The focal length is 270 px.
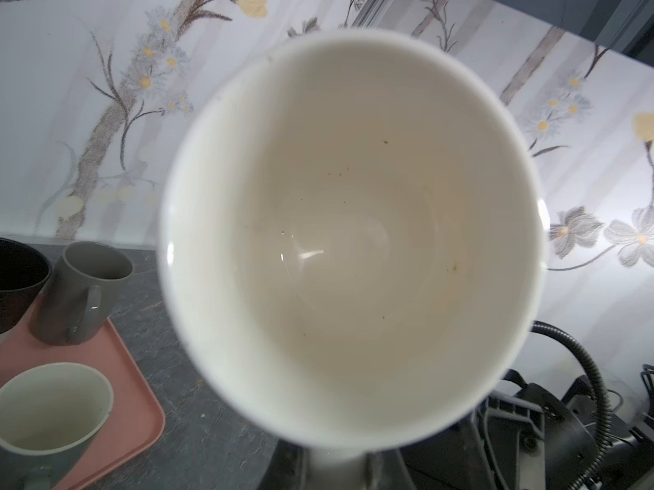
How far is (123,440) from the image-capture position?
350 mm

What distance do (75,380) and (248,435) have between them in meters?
0.268

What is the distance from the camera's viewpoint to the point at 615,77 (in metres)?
0.537

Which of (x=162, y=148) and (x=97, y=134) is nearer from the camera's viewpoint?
(x=97, y=134)

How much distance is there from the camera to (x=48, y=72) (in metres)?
0.427

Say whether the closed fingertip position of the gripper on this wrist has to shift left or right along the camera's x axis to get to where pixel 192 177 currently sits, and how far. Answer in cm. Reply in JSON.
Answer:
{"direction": "left", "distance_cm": 3.2}

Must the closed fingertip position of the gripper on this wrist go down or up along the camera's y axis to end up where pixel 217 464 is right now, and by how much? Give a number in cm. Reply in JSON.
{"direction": "down", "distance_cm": 23.9}

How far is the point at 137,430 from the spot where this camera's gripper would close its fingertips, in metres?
0.408

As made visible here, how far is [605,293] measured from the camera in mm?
526

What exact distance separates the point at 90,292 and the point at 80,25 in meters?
0.373

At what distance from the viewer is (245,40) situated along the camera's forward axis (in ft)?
1.965

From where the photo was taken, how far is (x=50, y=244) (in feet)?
1.698

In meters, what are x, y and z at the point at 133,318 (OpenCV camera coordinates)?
(-0.339, 0.120, 0.498)

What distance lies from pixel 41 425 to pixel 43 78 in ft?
1.473

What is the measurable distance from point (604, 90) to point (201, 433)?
2.785 ft

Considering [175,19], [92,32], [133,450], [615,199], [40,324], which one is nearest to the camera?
[133,450]

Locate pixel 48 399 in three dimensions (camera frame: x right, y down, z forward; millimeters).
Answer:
(-266, 138, 276)

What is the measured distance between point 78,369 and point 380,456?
13.81 inches

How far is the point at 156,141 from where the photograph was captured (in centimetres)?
59.6

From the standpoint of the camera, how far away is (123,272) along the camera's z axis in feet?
1.374

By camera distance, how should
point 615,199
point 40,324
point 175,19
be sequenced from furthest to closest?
point 615,199
point 175,19
point 40,324

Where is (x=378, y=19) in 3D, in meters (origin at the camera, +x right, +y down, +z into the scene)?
(0.147, -0.592, 0.758)

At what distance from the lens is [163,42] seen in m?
0.503

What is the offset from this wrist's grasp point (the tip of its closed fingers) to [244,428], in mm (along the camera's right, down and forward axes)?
(-139, 235, 369)

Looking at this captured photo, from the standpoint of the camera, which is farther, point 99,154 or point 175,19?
point 99,154

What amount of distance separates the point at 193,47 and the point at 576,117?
80.0 centimetres

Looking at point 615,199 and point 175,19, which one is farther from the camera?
point 615,199
